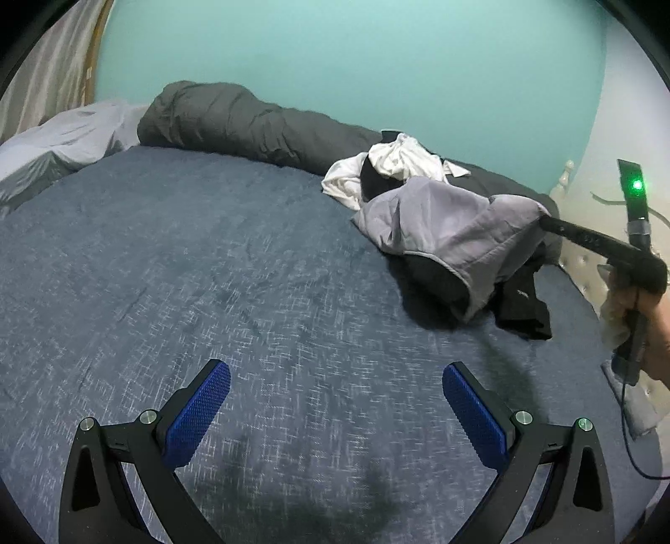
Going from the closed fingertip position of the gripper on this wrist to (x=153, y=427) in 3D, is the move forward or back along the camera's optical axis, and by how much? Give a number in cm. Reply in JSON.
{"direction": "back", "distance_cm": 7.4}

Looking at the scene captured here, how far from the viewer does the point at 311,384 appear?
24.3 centimetres

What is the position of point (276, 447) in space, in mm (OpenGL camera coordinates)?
(-49, -138, -183)

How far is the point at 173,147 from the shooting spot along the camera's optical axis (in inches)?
25.91

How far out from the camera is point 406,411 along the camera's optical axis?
0.250 m

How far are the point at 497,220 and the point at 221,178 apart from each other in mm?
609

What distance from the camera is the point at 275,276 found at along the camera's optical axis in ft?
1.176

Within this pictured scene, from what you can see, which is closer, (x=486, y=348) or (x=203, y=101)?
(x=486, y=348)

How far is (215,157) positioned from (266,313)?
63.7 cm

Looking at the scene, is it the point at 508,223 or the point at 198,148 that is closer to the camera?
the point at 508,223

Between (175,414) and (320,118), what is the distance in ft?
3.135

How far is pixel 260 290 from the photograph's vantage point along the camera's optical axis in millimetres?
326

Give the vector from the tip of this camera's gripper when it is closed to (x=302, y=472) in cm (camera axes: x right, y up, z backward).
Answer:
(-2.6, -12.4, -4.3)

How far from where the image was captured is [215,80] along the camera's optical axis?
787mm

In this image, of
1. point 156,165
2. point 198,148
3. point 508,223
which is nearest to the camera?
point 508,223

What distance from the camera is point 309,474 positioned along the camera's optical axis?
0.174 metres

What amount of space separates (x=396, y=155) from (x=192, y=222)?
52.6 cm

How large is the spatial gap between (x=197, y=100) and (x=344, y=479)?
1.008 m

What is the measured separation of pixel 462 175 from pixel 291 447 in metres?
0.987

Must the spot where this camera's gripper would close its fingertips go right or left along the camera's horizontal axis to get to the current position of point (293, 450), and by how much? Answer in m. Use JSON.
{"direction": "left", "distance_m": 0.035}

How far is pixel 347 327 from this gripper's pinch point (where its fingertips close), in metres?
0.194

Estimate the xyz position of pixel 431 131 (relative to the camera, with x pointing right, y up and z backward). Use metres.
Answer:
(0.427, 0.675, -0.923)

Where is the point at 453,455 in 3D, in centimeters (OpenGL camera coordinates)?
(13.4, -19.1, -21.7)

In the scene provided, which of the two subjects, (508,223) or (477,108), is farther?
(477,108)

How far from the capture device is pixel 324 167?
735 mm

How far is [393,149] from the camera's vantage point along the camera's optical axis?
621 mm

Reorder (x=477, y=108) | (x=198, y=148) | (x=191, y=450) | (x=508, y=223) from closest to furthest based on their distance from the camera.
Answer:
(x=191, y=450) → (x=508, y=223) → (x=198, y=148) → (x=477, y=108)
